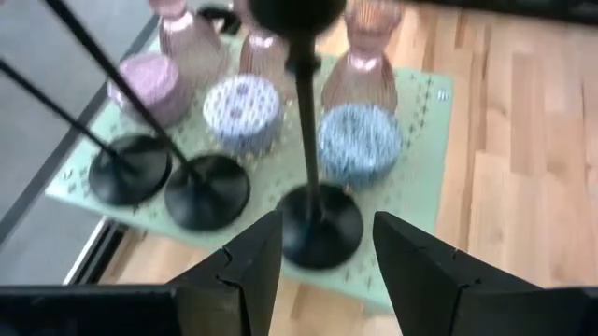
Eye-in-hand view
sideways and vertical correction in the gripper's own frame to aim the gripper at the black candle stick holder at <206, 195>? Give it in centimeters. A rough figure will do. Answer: 8cm left; 4cm down.
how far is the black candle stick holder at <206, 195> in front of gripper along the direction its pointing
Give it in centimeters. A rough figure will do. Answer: Roughly 11cm.
